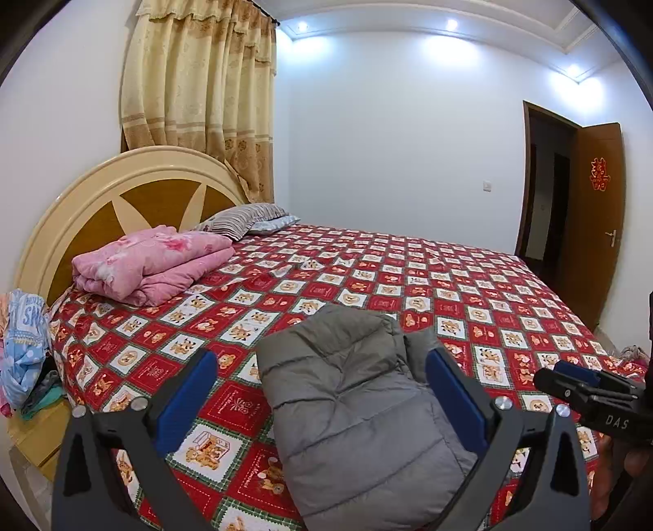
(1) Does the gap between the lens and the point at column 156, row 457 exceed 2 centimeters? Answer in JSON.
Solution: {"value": true}
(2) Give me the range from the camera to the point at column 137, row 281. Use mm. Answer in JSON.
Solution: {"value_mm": 546}
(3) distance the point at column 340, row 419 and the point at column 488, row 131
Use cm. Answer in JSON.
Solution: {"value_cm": 260.2}
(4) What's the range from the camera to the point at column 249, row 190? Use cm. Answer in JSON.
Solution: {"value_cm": 171.8}
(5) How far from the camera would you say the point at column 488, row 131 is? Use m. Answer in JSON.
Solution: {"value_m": 1.642}
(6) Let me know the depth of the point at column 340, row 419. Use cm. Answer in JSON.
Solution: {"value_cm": 22.6}
